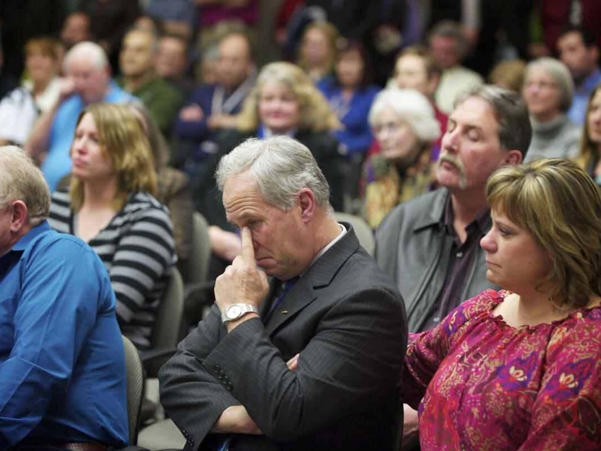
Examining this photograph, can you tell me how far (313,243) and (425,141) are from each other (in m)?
2.32

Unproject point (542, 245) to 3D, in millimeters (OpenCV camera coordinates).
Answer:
(532, 45, 1784)

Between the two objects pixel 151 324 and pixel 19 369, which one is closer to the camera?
pixel 19 369

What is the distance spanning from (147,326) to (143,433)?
1.50ft

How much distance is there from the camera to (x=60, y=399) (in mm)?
2145

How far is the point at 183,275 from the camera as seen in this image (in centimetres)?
381

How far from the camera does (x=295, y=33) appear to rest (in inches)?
285

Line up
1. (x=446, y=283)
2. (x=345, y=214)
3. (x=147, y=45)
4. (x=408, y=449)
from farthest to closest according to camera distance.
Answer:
(x=147, y=45), (x=345, y=214), (x=446, y=283), (x=408, y=449)

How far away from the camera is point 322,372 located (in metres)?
1.81

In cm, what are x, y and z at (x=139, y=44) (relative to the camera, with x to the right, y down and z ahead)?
(-121, -136, 609)

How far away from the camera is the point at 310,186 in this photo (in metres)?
2.02

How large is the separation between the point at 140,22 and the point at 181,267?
387cm

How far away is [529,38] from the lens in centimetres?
711

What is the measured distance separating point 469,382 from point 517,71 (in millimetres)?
4256

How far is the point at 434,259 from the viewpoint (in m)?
2.77

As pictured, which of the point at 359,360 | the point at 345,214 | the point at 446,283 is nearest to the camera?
the point at 359,360

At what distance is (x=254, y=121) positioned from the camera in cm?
454

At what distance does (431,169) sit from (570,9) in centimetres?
341

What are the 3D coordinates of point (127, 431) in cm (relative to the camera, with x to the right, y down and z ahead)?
(-48, 57, 223)

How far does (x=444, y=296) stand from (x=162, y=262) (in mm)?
1051

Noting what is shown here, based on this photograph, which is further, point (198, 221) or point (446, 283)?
point (198, 221)

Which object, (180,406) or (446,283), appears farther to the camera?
(446,283)

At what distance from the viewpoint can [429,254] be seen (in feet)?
9.19
